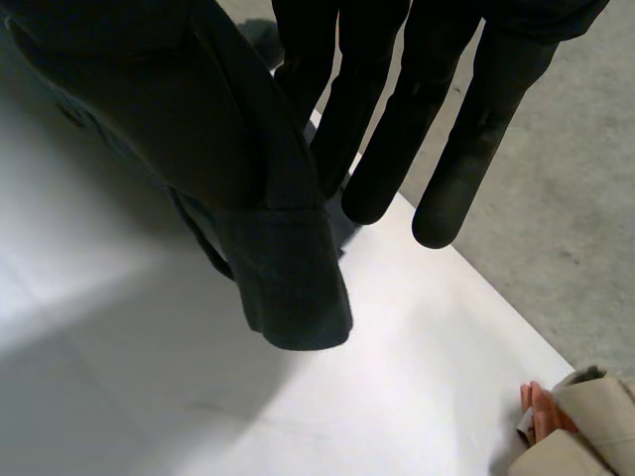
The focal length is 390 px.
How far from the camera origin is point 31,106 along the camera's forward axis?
0.28 meters

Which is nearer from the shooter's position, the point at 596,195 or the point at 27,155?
the point at 27,155

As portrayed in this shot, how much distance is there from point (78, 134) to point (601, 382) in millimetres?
417

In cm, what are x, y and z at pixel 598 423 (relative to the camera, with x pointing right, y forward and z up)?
(19.4, 26.3, -12.9)

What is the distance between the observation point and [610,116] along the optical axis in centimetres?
49.7

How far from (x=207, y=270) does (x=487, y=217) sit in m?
0.46

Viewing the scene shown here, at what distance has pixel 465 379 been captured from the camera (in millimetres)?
399

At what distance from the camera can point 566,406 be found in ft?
0.93

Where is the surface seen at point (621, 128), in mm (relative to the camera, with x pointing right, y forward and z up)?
(394, 495, 136)

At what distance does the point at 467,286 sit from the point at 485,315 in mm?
44

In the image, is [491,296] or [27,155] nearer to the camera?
[27,155]

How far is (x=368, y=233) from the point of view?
0.46 m

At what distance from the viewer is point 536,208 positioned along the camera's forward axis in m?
0.56

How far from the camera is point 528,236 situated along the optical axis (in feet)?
1.89

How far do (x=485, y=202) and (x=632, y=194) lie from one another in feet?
0.58

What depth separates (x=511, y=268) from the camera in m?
0.60

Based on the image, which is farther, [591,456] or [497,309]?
[497,309]
